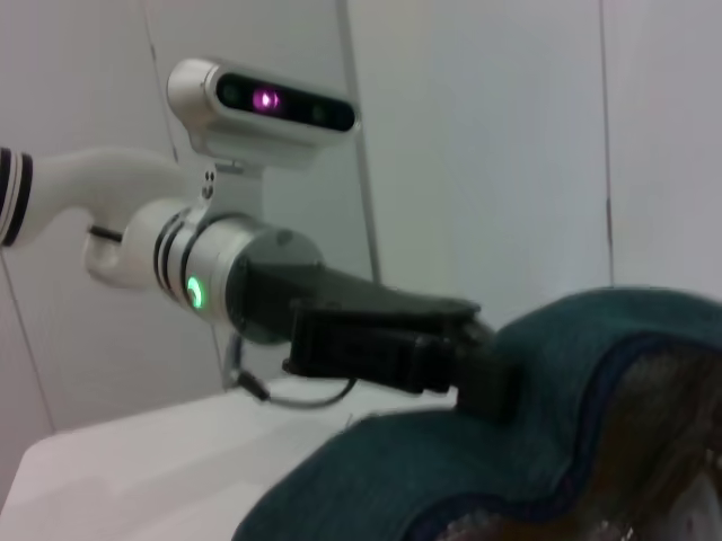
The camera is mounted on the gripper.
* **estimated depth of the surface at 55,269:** 1.20 metres
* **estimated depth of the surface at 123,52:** 1.04 metres
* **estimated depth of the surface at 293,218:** 1.16 metres
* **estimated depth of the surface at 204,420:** 0.67 metres
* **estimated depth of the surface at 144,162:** 0.43 metres
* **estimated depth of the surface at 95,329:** 1.25 metres
